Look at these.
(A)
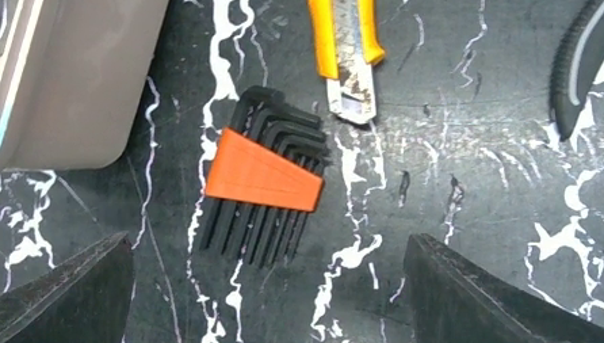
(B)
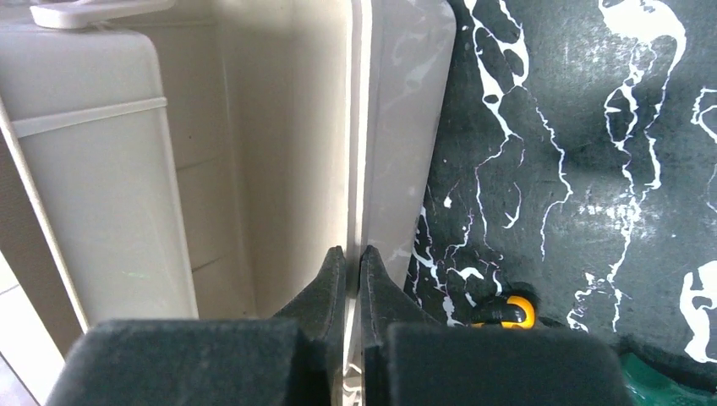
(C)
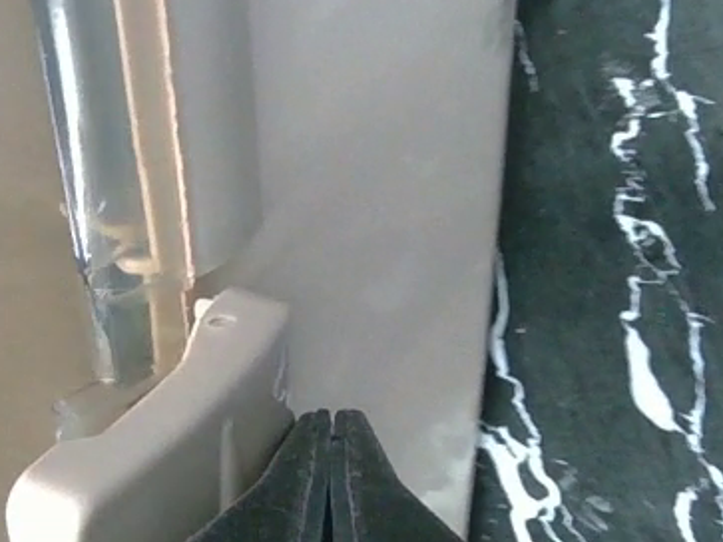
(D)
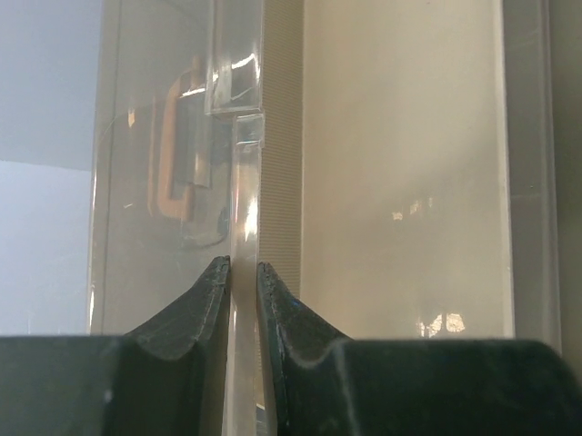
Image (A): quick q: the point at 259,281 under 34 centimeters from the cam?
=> Yes
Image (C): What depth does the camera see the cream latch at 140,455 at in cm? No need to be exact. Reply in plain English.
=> The depth of the cream latch at 140,455 is 10 centimeters.
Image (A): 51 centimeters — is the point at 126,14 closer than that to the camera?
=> Yes
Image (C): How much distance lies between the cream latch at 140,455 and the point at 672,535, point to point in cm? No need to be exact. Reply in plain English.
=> Going straight from the cream latch at 140,455 to the point at 672,535 covers 16 centimeters.
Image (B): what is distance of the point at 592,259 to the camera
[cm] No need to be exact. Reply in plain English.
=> The distance from the camera to the point at 592,259 is 18 centimeters.
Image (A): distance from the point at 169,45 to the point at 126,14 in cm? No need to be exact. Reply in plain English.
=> The real-world distance between the point at 169,45 and the point at 126,14 is approximately 5 centimeters.
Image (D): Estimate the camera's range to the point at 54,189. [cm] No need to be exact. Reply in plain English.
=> The point at 54,189 appears at a camera distance of 63 centimeters.
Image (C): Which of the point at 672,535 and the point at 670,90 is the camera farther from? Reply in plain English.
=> Measured from the camera, the farther of the point at 672,535 and the point at 670,90 is the point at 672,535.
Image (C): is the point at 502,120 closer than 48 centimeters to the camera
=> Yes
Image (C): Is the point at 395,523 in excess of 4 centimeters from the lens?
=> Yes
